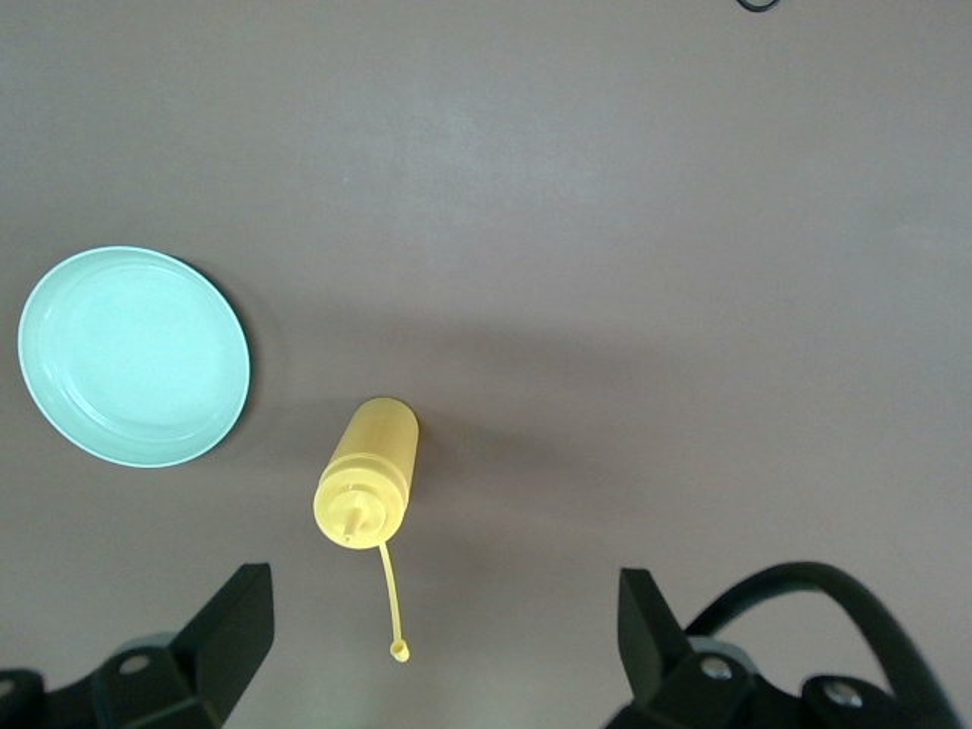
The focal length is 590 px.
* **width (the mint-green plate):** 20cm
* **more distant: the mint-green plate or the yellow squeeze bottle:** The mint-green plate
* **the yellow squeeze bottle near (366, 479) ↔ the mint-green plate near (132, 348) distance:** 28cm
